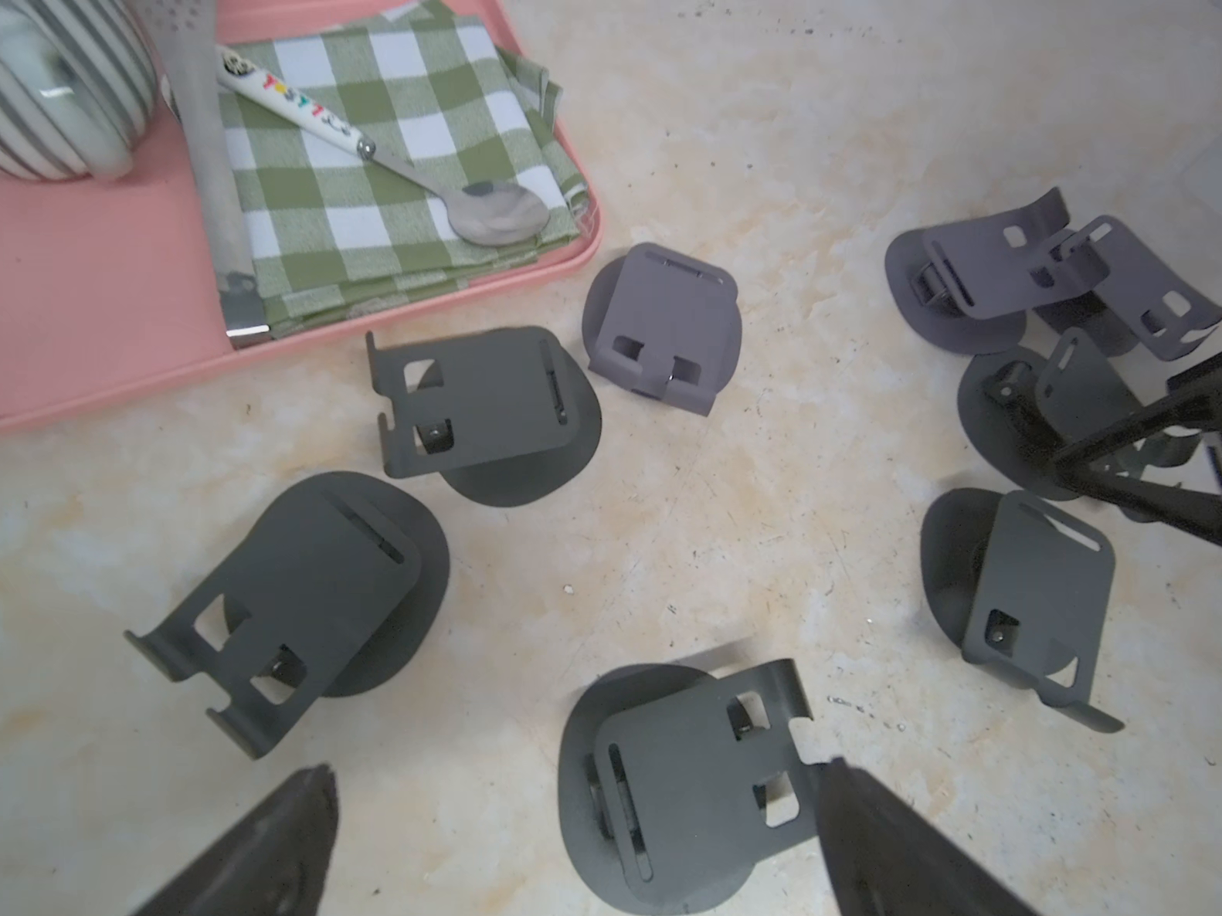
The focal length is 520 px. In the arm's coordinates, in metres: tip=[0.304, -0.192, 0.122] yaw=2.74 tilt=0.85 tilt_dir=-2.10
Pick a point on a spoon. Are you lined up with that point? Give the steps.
Spoon: at (496, 212)
Spot straight below the gripper: (525, 744)
Gap right in the image ≈ -0.022 m
Gap up in the image ≈ 0.218 m
Image right, in the arm's axes = (cos(yaw), sin(yaw)) = (cos(2.74), sin(2.74)) = (-0.920, 0.391)
Image up, in the arm's axes = (-sin(yaw), cos(yaw)) = (-0.391, -0.920)
Move = gap right × image right + gap up × image up = -0.022 × (-0.920, 0.391) + 0.218 × (-0.391, -0.920) = (-0.065, -0.209) m
Target = tip + move = (0.304, -0.192) + (-0.065, -0.209) = (0.239, -0.401) m
Distance to move = √((-0.065)² + (-0.209)²) = 0.219 m
Lined up (within 0.02 m)? 0.219 ≥ 0.02, so no
